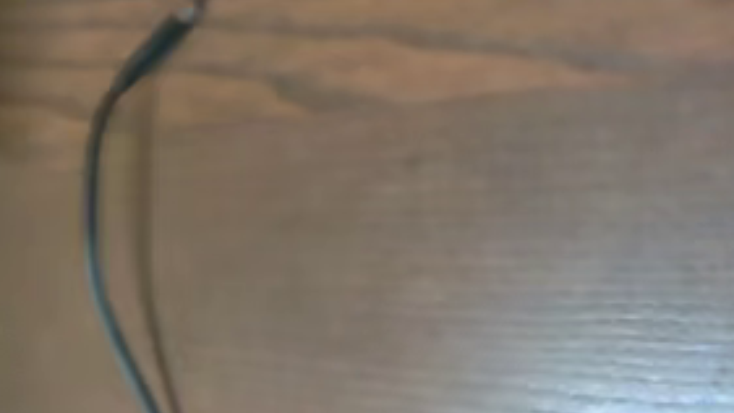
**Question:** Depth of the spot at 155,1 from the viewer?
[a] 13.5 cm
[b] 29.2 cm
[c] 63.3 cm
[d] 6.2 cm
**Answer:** b

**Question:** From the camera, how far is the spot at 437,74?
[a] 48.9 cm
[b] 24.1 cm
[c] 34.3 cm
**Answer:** b

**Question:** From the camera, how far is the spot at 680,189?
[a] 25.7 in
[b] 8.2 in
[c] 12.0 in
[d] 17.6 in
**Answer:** b

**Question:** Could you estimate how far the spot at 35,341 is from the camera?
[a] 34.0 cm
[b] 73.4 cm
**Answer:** a

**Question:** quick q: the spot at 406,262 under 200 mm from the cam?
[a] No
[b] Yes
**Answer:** a

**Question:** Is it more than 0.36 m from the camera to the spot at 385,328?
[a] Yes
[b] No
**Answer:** b

